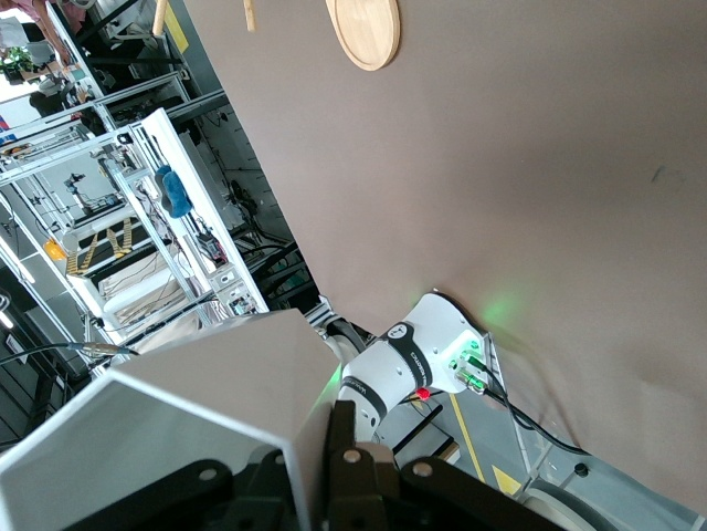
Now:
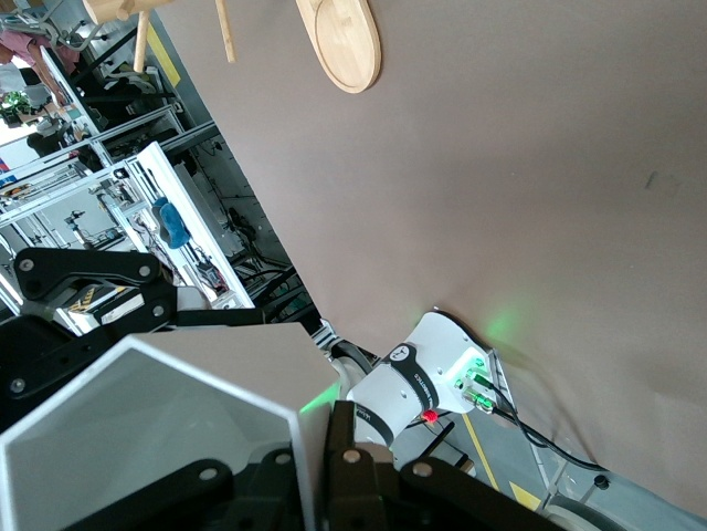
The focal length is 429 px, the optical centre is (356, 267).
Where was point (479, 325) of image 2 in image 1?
[477, 309]
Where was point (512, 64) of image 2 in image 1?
[530, 51]
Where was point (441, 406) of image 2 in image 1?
[434, 385]
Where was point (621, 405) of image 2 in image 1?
[608, 392]
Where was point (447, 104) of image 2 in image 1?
[463, 87]
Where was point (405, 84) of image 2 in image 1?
[422, 65]
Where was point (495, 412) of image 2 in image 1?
[486, 393]
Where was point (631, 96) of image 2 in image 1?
[646, 90]
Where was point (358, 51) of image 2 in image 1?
[377, 28]
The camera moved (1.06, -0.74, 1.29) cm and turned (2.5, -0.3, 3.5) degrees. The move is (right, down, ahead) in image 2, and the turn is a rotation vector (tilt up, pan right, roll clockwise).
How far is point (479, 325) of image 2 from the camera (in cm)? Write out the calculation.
In image 1: (477, 309)
Lens distortion: small
Without the rotation = (477, 309) rotated by (-2.5, 0.3, -3.5) degrees = (483, 320)
Shift in y = 320 - 325 = -5 px, too small to triangulate
Depth by eye: about 76.5 cm
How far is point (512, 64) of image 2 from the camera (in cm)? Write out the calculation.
In image 1: (530, 51)
Lens distortion: small
Without the rotation = (530, 51) rotated by (-2.5, 0.3, -3.5) degrees = (516, 64)
Shift in x = 516 - 512 = 4 px, too small to triangulate
Depth by eye: about 44.7 cm
